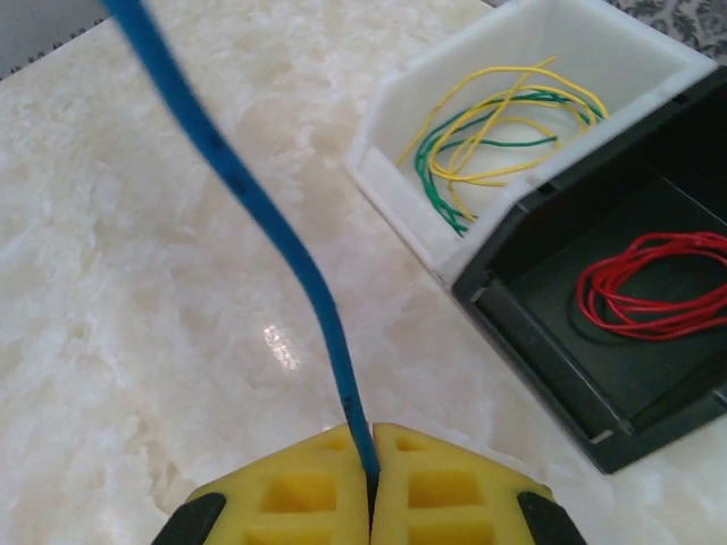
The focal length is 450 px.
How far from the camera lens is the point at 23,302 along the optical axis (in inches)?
13.68

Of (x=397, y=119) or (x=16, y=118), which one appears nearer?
(x=397, y=119)

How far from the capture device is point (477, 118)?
32.9cm

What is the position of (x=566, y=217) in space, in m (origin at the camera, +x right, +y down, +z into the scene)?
(0.113, -0.034, 0.249)

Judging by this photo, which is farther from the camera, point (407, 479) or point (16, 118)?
point (16, 118)

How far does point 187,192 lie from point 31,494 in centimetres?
23.5

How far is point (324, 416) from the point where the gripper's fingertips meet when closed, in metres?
0.184

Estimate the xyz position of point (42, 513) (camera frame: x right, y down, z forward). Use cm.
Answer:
(-19.7, 14.5, 27.1)

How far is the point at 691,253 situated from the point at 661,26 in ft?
0.521

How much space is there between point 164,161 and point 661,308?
387mm

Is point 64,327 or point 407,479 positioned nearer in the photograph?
point 407,479

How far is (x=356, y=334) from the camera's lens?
0.946ft

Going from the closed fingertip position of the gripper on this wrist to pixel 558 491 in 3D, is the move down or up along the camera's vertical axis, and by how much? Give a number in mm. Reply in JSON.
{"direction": "down", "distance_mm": 76}

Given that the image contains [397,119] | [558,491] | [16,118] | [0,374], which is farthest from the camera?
[16,118]

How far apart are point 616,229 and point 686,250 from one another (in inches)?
1.57

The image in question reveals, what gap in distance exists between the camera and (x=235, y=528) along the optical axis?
0.057 metres

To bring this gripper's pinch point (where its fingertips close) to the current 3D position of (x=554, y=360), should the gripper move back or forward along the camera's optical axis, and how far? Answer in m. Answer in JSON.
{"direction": "forward", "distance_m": 0.126}

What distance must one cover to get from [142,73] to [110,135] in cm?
8.4

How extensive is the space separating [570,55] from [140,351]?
358 mm

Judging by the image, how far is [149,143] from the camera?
405 mm

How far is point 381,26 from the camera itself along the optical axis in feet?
1.380

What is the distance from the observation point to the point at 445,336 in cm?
27.7

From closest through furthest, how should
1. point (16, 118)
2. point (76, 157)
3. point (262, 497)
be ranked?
point (262, 497)
point (76, 157)
point (16, 118)

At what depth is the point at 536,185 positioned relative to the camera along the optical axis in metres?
0.222

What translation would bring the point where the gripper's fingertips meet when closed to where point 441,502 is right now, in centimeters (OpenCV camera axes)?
(1.2, 0.2, -2.0)

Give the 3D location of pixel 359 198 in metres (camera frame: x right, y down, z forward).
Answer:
(-0.003, -0.059, 0.336)

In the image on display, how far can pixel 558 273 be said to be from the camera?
278mm
